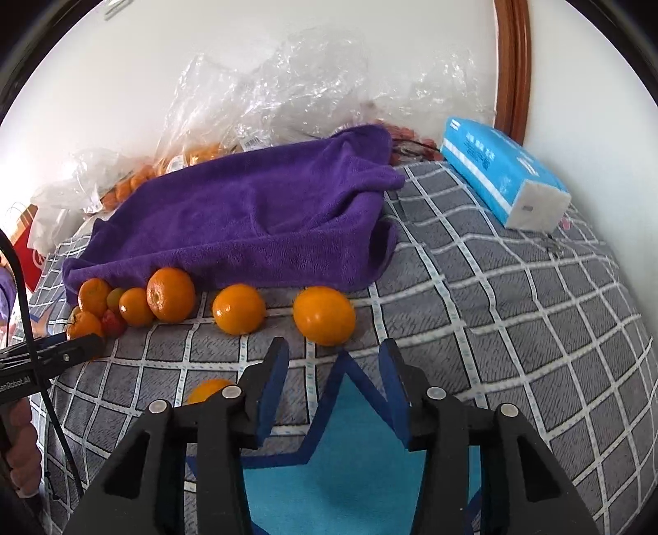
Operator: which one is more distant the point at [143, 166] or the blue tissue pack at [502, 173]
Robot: The point at [143, 166]
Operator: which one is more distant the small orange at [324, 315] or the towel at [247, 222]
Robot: The towel
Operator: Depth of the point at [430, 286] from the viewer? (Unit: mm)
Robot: 149 millimeters
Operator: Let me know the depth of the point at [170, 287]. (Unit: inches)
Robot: 5.8 inches
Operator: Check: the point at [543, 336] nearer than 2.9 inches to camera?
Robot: No
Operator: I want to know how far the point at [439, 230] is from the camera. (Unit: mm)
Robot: 197 millimeters
